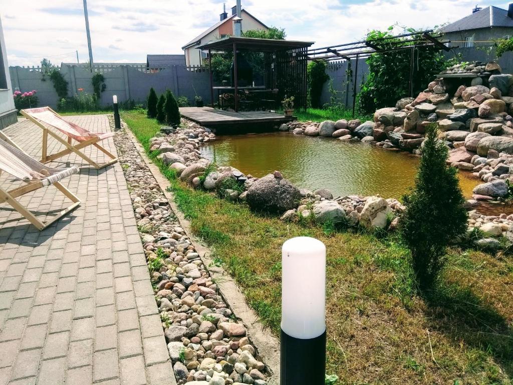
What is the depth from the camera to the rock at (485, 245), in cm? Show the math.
Edges: (474, 244), (500, 244)
Real span across the line of sight ≈ 21.2 cm
Span in pixels = 500 − 474 = 26 px
Focal length ≈ 400 px
Depth = focal length × real span / span in pixels = 400 × 21.2 / 26 = 326.2 cm
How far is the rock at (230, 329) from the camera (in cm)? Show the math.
Edges: (218, 328), (245, 328)
Real span across the line of sight ≈ 15.6 cm
Span in pixels = 245 − 218 = 27 px
Depth = focal length × real span / span in pixels = 400 × 15.6 / 27 = 231.1 cm
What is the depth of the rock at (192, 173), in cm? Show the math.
Edges: (179, 178), (205, 165)
Real span across the line of sight ≈ 39.6 cm
Span in pixels = √((205 − 179)² + (178 − 165)²) = 29 px
Depth = focal length × real span / span in pixels = 400 × 39.6 / 29 = 546.2 cm
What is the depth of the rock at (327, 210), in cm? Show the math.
Edges: (312, 211), (345, 211)
Real span across the line of sight ≈ 32.5 cm
Span in pixels = 345 − 312 = 33 px
Depth = focal length × real span / span in pixels = 400 × 32.5 / 33 = 393.9 cm
